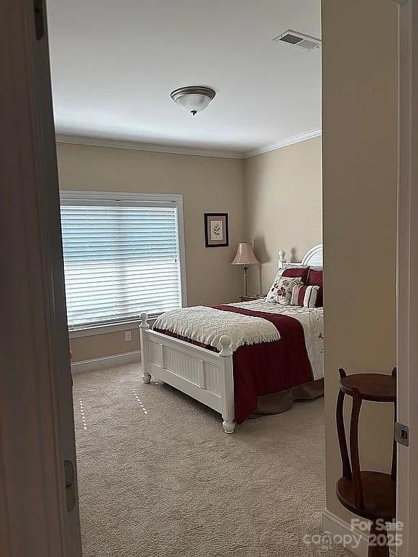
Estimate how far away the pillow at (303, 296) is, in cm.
470.3
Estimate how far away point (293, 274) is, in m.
5.090
